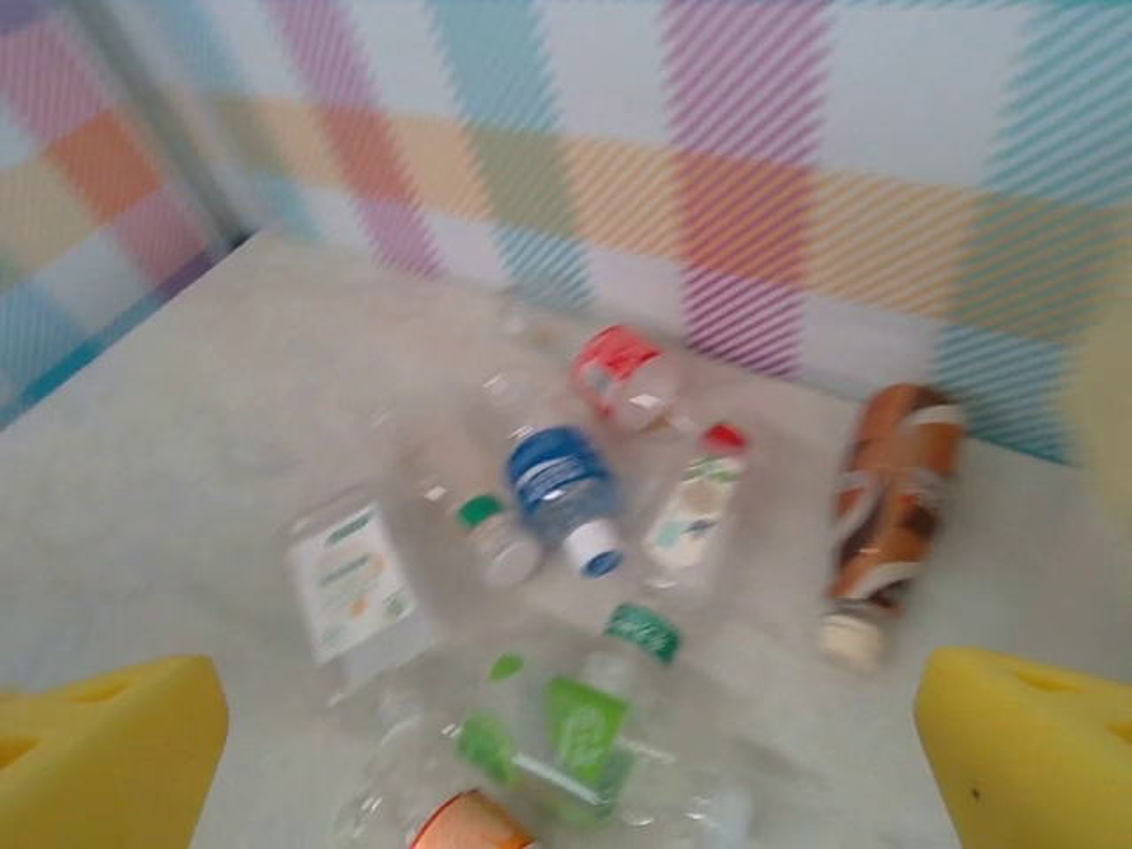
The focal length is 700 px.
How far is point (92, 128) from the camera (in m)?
0.70
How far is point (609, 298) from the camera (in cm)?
57.0
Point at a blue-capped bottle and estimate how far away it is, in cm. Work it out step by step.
Position in the image: (559, 476)
Endpoints: (513, 492), (599, 449)
Size in pixels = √((599 − 513)² + (492 − 449)²) = 96 px
Real size ≈ 6.0 cm
Distance from the camera = focal length × real size ÷ size in pixels = 700 × 6.0 ÷ 96 = 43.8 cm
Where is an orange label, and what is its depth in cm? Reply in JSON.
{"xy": [469, 821], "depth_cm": 31.2}
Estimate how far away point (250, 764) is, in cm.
40.5
